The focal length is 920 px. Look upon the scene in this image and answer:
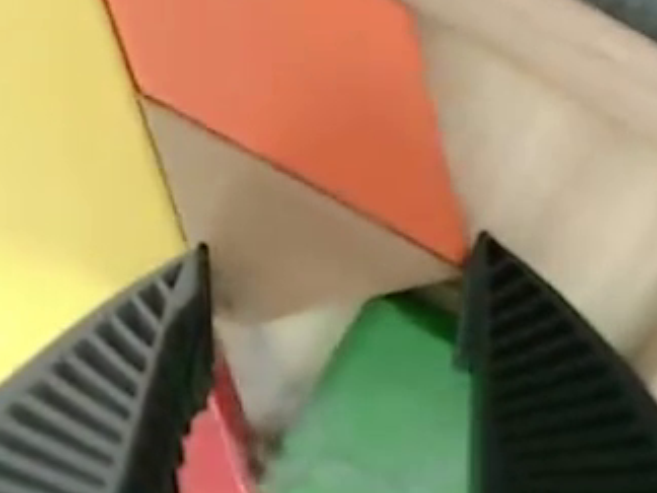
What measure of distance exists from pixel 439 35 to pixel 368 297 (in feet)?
0.118

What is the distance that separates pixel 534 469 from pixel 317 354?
0.044m

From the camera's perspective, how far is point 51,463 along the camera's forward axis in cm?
8.8

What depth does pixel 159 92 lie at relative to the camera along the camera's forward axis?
0.365 ft

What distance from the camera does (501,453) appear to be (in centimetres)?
9.2

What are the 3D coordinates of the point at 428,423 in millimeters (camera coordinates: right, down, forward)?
(13, 23, 127)

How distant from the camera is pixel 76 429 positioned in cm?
9.3

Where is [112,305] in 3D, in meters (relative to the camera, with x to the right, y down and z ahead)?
(-0.025, 0.007, 0.107)

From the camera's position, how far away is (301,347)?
0.420ft

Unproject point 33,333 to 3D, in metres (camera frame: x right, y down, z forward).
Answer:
(-0.041, 0.012, 0.128)

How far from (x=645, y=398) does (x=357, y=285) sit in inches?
1.55

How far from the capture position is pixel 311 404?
130 mm

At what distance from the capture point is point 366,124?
11.3cm

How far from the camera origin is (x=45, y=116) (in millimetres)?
113

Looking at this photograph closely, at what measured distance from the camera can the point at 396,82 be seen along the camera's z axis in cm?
11.0

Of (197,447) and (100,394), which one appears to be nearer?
(100,394)

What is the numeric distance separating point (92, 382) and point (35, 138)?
35 mm

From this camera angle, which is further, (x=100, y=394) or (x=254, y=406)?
(x=254, y=406)

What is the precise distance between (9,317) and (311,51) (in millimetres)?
57

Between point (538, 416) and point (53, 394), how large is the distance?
0.049m
